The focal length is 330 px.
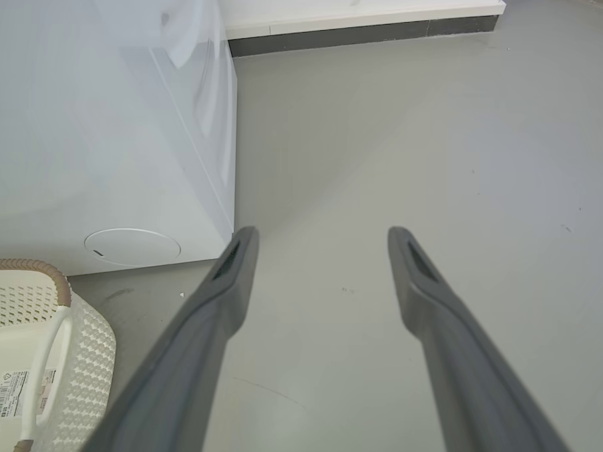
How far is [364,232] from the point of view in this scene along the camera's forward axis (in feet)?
1.767

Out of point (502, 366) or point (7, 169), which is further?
point (7, 169)

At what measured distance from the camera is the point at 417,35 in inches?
32.20

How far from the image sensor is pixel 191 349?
0.071 meters

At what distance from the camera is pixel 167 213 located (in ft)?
1.280

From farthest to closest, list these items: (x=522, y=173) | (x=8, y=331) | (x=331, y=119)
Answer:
(x=331, y=119)
(x=522, y=173)
(x=8, y=331)

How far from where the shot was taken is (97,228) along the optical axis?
0.397m

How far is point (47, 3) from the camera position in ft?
0.638

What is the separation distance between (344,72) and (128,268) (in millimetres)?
628

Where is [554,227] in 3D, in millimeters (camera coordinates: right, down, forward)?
(417, 2, 514)

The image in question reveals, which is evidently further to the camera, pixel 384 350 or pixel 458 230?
pixel 458 230

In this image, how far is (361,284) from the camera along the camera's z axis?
493 millimetres

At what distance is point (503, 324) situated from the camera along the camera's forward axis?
0.443m

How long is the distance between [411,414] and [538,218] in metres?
0.380

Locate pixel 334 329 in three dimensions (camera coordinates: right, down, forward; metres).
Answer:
(0.046, 0.145, 0.460)

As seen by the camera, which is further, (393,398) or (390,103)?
(390,103)

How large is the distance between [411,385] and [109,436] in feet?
1.419

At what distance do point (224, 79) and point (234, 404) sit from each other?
544 mm

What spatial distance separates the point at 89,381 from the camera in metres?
0.368

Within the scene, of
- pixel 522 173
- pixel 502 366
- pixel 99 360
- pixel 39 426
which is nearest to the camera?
pixel 502 366

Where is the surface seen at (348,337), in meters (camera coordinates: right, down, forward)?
(0.065, 0.154, 0.454)

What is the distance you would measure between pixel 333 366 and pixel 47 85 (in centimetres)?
41.7
